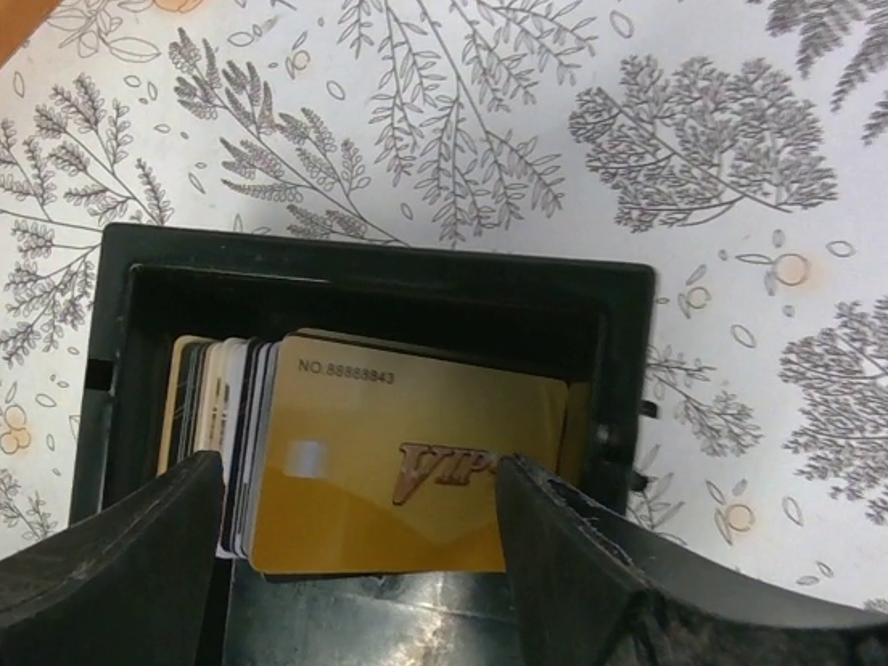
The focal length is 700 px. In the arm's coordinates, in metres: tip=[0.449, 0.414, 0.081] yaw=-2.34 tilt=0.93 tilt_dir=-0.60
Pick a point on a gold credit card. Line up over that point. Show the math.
Gold credit card: pixel (396, 423)
Going straight down, the gripper lands at: (376, 458)
Offset right in the picture ≈ 0.004 m
Offset up in the picture ≈ 0.008 m
Picture right, in the arm's axes = (cos(yaw), sin(yaw)) = (cos(-2.34), sin(-2.34)) = (-0.696, -0.718)
Picture up, in the arm's axes = (-sin(yaw), cos(yaw)) = (0.718, -0.696)
Move = offset right · picture right + offset up · picture up = 0.004 · (-0.696, -0.718) + 0.008 · (0.718, -0.696) = (0.003, -0.008) m
Goal = tip + move = (0.449, 0.414) + (0.003, -0.008) = (0.452, 0.406) m
Length of the move = √(0.003² + (-0.008)²) = 0.009 m
Lined up already (within 0.02 m)? 0.009 < 0.02, so yes
